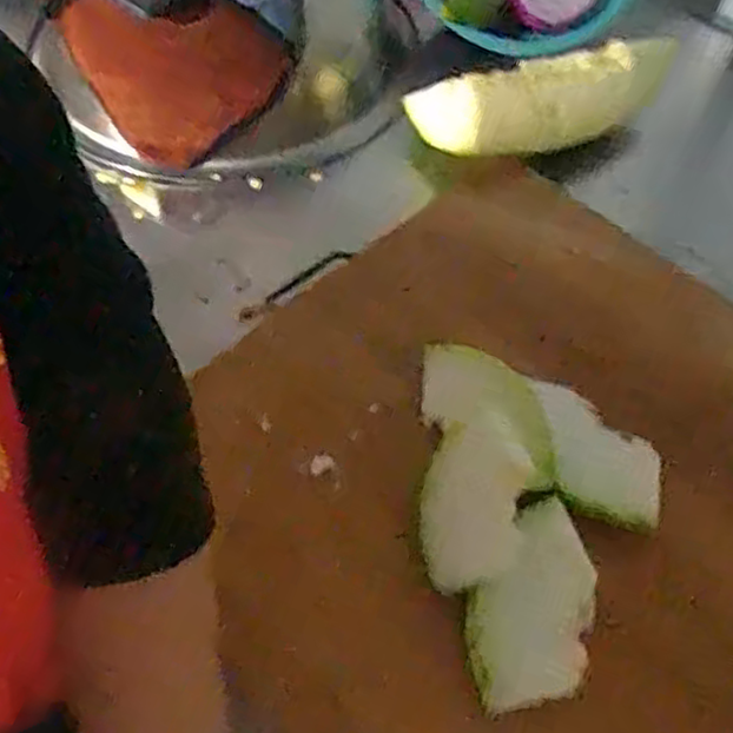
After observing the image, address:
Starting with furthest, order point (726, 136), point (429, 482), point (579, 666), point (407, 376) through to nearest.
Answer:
point (726, 136) → point (407, 376) → point (429, 482) → point (579, 666)

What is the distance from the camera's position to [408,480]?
1.642 feet

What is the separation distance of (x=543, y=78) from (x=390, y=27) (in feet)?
0.60

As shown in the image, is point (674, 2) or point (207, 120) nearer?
point (207, 120)

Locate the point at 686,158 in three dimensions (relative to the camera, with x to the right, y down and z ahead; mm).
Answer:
(375, -244, 926)

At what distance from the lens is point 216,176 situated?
0.69m

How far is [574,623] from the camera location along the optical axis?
44.2cm

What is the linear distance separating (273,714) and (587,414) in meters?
0.27

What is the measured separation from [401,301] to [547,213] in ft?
0.47

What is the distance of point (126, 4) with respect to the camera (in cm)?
64.6

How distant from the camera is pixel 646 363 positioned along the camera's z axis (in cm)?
56.2

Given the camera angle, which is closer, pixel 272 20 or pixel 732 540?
pixel 732 540

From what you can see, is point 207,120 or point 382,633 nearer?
point 382,633

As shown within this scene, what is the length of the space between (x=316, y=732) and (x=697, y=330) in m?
0.38

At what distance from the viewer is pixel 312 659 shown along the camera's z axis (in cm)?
44.4

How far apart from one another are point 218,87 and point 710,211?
0.60 meters

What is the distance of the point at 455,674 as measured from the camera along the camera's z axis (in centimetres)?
43.7

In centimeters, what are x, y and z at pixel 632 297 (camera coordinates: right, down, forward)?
(19.8, -5.1, 58.9)

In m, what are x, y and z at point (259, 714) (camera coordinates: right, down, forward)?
(-0.057, 0.188, 0.424)

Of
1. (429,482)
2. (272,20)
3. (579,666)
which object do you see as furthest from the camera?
(272,20)

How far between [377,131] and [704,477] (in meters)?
0.40

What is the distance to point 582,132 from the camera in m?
0.68

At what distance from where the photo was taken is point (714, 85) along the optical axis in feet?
2.81
